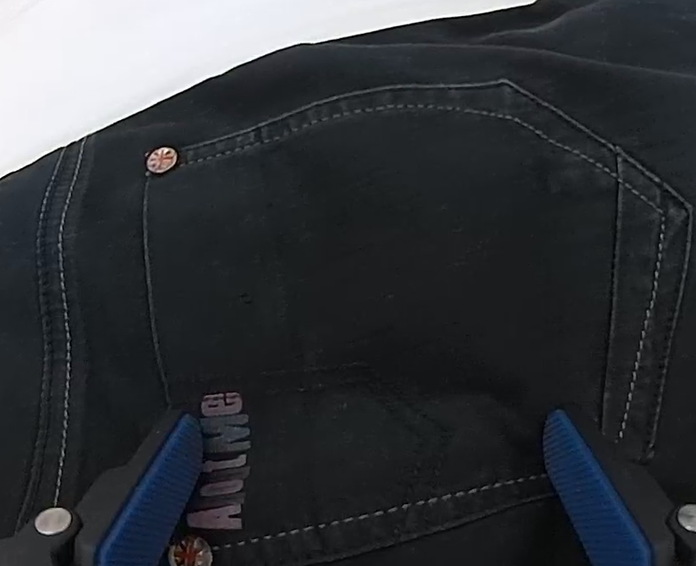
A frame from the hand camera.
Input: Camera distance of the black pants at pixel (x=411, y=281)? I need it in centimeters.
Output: The depth is 13.1cm.
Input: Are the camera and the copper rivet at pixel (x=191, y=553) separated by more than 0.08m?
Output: Yes
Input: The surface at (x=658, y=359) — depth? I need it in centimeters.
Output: I'd say 11.6cm.
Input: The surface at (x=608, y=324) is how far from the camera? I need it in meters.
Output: Looks like 0.122m.
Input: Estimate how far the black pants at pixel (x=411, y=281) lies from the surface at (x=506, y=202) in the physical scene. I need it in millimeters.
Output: Around 35mm.
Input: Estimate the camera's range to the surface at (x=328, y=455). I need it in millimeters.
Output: About 119mm.
